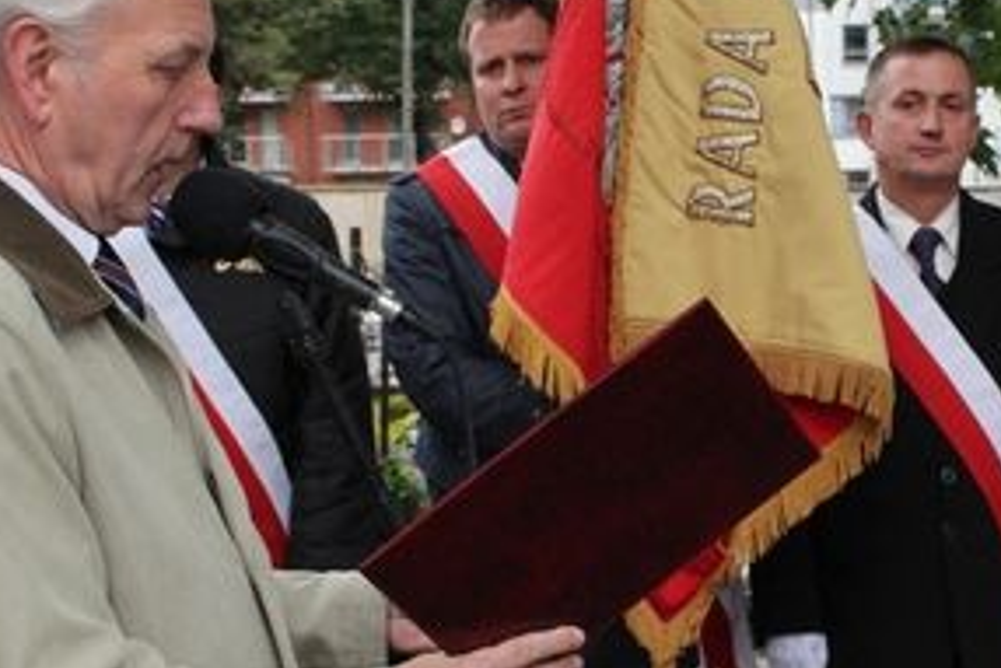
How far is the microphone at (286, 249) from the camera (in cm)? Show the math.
Edges: (164, 226), (405, 311)
Actual size across the line of sight ≈ 35.0 cm
Size in the image = √((405 − 164)² + (311 − 226)²) = 256 px
Focal length ≈ 2420 px
Distance = focal length × actual size ÷ size in the image = 2420 × 35.0 ÷ 256 = 330.9 cm
